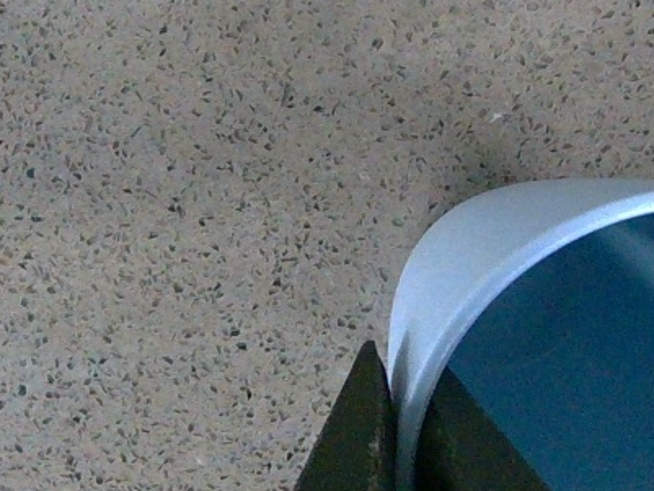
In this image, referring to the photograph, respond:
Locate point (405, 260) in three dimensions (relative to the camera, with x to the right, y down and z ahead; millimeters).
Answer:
(21, 4, 178)

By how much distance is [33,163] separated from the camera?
7.16 inches

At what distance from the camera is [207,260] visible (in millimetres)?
181

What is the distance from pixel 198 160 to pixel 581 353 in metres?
0.114

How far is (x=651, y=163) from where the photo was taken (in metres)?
0.178

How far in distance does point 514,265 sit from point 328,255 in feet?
0.359

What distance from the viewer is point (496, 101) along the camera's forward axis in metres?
0.178

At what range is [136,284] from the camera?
0.182 meters

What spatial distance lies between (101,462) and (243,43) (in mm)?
124

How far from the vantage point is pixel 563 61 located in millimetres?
178

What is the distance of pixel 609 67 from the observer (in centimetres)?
17.8

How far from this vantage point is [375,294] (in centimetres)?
18.0

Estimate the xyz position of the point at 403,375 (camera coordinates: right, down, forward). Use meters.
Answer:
(0.010, 0.017, 0.087)

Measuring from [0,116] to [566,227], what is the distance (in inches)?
6.50

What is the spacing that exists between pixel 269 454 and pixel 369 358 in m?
0.100

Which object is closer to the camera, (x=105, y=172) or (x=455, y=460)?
(x=455, y=460)

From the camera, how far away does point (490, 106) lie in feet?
0.585

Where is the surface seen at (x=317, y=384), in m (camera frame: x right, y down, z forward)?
(-0.003, 0.038, 0.181)

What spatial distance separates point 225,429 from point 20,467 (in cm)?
5.9

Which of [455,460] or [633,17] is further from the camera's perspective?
[633,17]
